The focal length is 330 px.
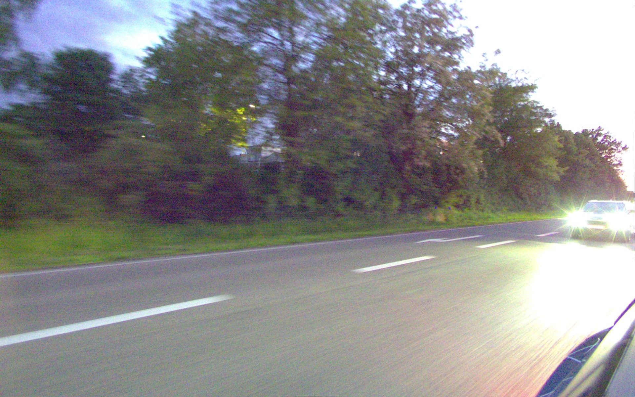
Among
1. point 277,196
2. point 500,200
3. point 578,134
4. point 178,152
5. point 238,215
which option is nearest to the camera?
point 178,152

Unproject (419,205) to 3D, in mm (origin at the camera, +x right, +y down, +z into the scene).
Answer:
(7364, 742, 22841)

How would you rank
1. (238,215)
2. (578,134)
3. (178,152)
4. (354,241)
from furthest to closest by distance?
1. (578,134)
2. (238,215)
3. (178,152)
4. (354,241)

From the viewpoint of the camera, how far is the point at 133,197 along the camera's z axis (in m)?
10.3

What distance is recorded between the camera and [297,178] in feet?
56.7

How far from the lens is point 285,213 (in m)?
15.0

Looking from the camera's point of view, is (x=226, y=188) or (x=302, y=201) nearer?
(x=226, y=188)

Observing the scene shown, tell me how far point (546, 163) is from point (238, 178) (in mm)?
34701

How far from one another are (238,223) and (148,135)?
454 centimetres

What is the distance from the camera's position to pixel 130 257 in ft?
25.2

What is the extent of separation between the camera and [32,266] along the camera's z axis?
6.45 m

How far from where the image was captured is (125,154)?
36.1ft

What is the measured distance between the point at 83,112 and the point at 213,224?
51.3 feet

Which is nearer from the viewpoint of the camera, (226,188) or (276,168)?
(226,188)

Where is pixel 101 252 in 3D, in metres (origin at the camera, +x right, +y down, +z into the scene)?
(-5.42, 1.44, 8.42)

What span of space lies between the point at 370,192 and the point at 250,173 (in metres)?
7.07

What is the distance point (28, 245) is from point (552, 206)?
167ft

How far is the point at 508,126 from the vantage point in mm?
33239

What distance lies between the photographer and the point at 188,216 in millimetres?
12746

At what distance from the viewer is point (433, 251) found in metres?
9.18

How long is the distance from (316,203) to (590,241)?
11.4 metres

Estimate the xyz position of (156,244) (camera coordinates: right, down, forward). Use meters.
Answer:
(-4.59, 1.41, 9.64)

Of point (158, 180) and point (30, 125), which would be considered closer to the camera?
point (158, 180)
